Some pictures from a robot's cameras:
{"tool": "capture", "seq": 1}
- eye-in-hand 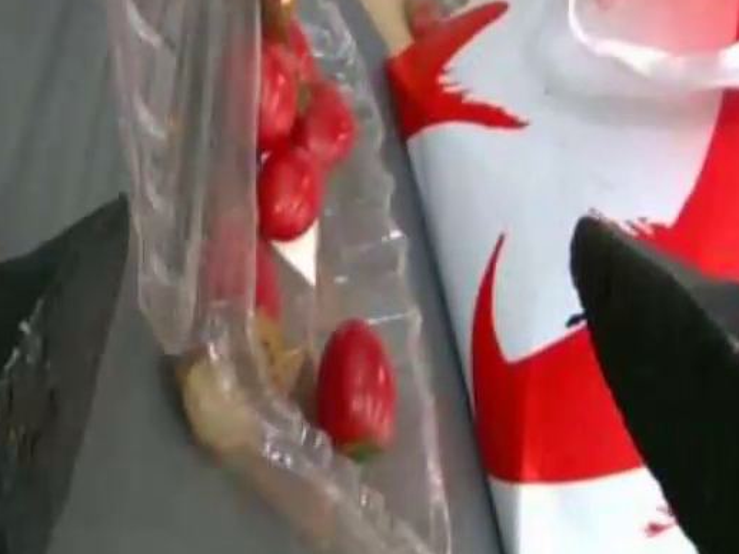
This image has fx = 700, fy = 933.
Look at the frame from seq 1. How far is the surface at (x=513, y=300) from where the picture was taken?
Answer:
The distance between the lens and the surface at (x=513, y=300) is 363 mm.
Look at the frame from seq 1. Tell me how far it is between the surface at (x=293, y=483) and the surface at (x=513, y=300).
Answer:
The surface at (x=293, y=483) and the surface at (x=513, y=300) sit about 216 mm from each other.
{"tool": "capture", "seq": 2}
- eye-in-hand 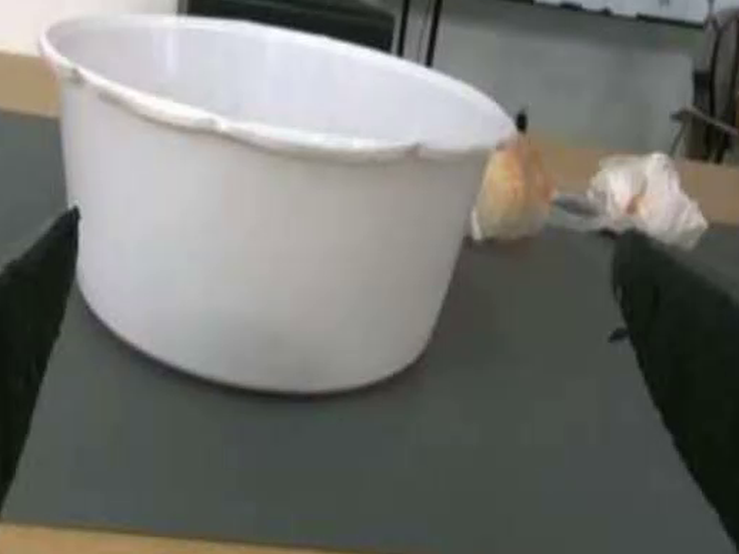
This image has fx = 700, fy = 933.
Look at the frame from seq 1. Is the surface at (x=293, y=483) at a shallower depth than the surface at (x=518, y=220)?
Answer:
Yes
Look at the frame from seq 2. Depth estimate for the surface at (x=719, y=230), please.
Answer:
Relative to the camera, the surface at (x=719, y=230) sits at a depth of 662 mm.
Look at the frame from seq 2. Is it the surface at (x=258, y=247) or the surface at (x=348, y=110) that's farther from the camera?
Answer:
Between the surface at (x=348, y=110) and the surface at (x=258, y=247), the one that lies farther from the camera is the surface at (x=348, y=110).
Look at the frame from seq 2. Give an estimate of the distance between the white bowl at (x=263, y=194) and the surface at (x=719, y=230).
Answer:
The distance separating the white bowl at (x=263, y=194) and the surface at (x=719, y=230) is roughly 546 mm.
